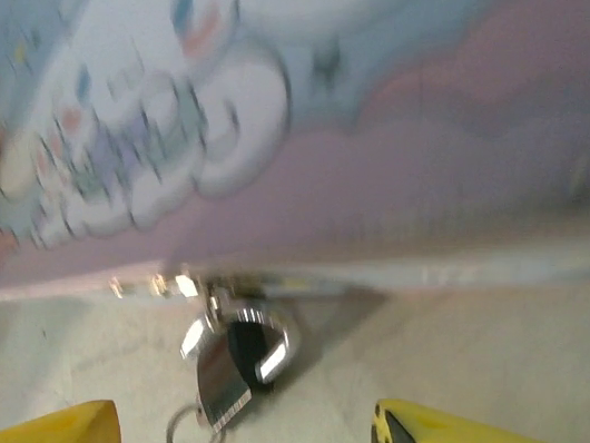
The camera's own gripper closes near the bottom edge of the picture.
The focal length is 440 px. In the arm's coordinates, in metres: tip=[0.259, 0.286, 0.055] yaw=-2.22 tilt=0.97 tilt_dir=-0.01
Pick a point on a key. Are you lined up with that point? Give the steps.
Key: pixel (220, 387)
Spot straight below the gripper: (342, 409)
Offset right in the image ≈ -0.033 m
Offset up in the image ≈ 0.006 m
Image right, in the arm's axes = (cos(yaw), sin(yaw)) = (cos(-2.22), sin(-2.22)) = (-0.605, -0.797)
Image up, in the arm's axes = (-sin(yaw), cos(yaw)) = (0.797, -0.605)
Move = offset right · image right + offset up · image up = -0.033 · (-0.605, -0.797) + 0.006 · (0.797, -0.605) = (0.025, 0.023) m
Goal = tip + move = (0.259, 0.286) + (0.025, 0.023) = (0.284, 0.309) m
Distance to move = √(0.025² + 0.023²) = 0.034 m
Lined up (within 0.02 m)? 0.034 ≥ 0.02, so no
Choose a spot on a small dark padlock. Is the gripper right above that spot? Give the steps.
Small dark padlock: pixel (254, 345)
Spot straight below the gripper: (342, 409)
Offset right in the image ≈ -0.023 m
Offset up in the image ≈ 0.018 m
Image right, in the arm's axes = (cos(yaw), sin(yaw)) = (cos(-2.22), sin(-2.22)) = (-0.605, -0.797)
Image up, in the arm's axes = (-sin(yaw), cos(yaw)) = (0.797, -0.605)
Move = offset right · image right + offset up · image up = -0.023 · (-0.605, -0.797) + 0.018 · (0.797, -0.605) = (0.028, 0.007) m
Goal = tip + move = (0.259, 0.286) + (0.028, 0.007) = (0.287, 0.293) m
Distance to move = √(0.028² + 0.007²) = 0.029 m
Lined up (within 0.02 m)? 0.029 ≥ 0.02, so no
